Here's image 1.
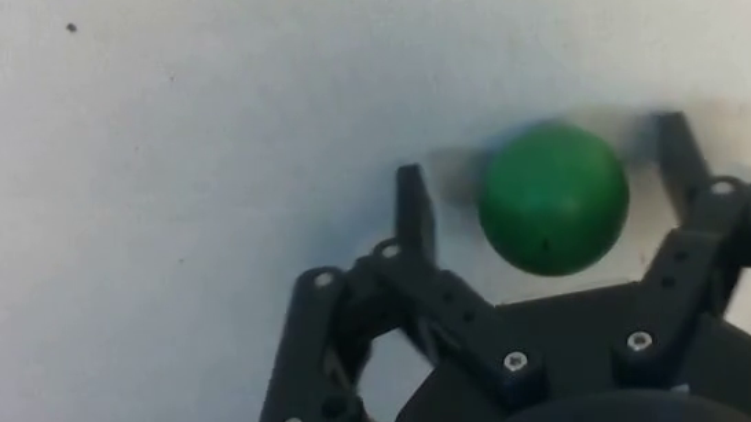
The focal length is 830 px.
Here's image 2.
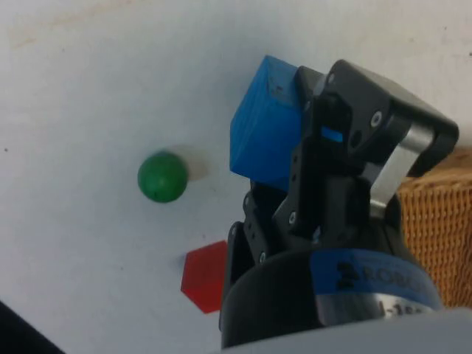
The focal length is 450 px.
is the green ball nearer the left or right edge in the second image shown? left
